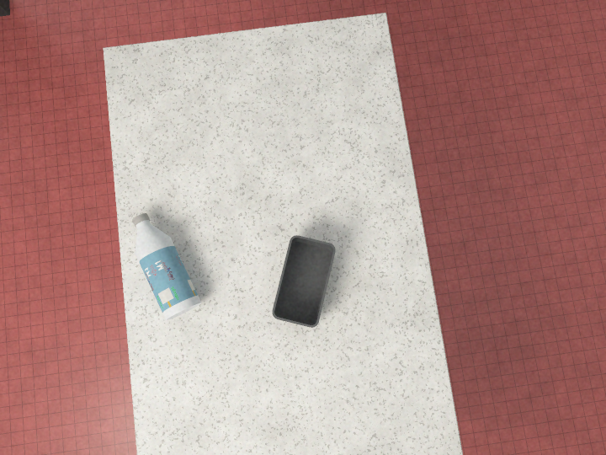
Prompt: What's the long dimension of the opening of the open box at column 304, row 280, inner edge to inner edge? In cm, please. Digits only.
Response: 14.5

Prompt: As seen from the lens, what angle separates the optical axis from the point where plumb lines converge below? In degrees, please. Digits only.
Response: 8

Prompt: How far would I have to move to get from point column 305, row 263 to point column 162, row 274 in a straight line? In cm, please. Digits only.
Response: 26.7

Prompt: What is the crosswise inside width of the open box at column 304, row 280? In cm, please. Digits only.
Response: 7.7

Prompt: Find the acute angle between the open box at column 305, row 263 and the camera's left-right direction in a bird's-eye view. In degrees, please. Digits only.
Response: 76

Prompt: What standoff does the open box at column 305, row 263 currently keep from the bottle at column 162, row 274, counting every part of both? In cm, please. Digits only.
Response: 13.4

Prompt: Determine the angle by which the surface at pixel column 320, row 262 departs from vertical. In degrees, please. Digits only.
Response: 90

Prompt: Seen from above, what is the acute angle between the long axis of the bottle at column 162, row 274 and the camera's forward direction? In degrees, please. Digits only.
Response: 29

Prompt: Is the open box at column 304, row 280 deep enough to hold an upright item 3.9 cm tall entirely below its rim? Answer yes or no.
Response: yes

